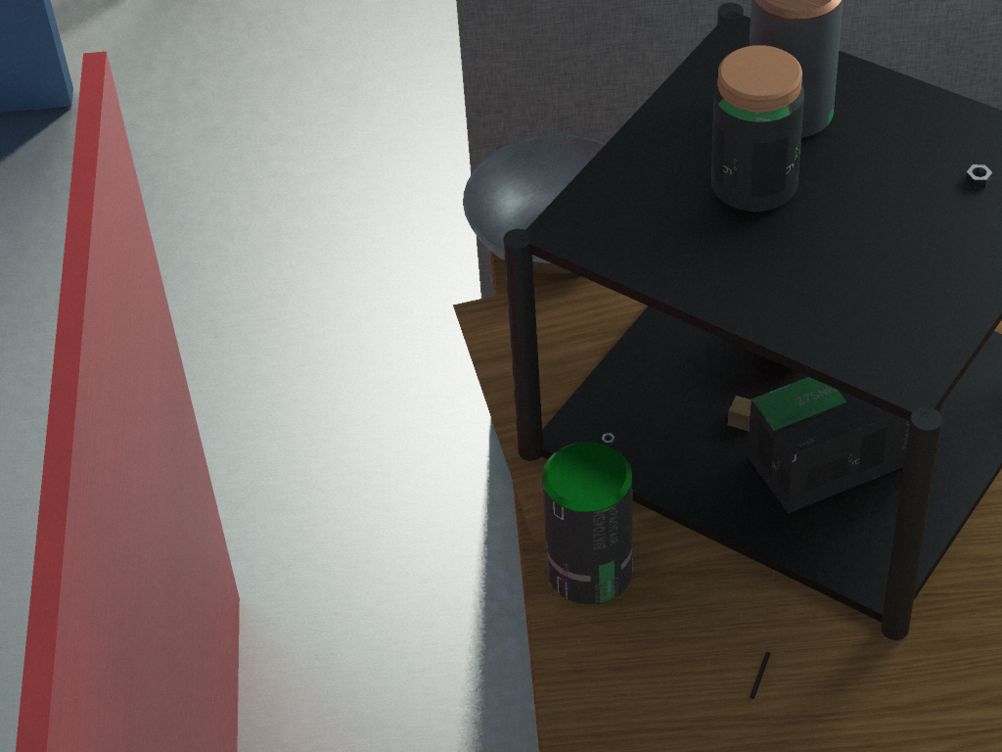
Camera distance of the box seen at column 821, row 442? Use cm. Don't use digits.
One hundred sixty centimetres
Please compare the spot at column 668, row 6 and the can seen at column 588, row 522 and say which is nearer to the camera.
The can seen at column 588, row 522
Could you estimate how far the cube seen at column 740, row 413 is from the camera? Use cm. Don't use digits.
One hundred sixty-nine centimetres
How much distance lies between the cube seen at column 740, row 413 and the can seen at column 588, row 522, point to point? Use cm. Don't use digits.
Twenty-two centimetres
